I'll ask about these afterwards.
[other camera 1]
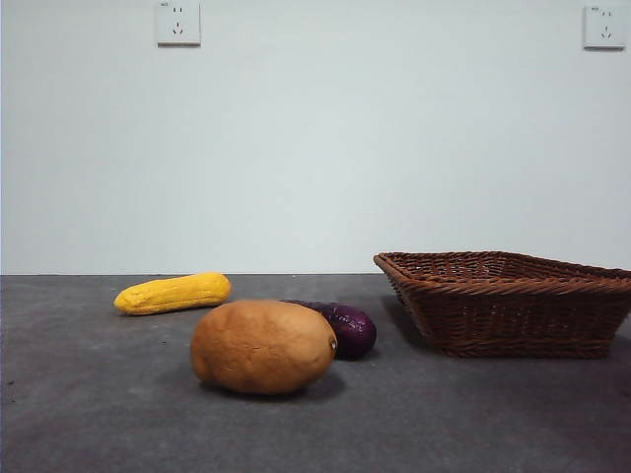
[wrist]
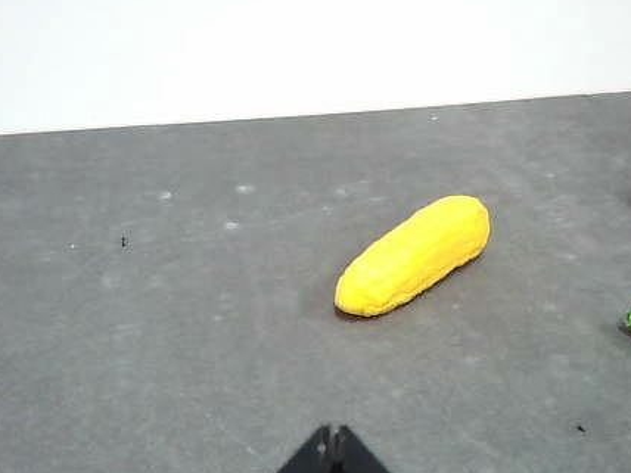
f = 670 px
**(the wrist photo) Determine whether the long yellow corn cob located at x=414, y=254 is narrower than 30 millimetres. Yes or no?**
no

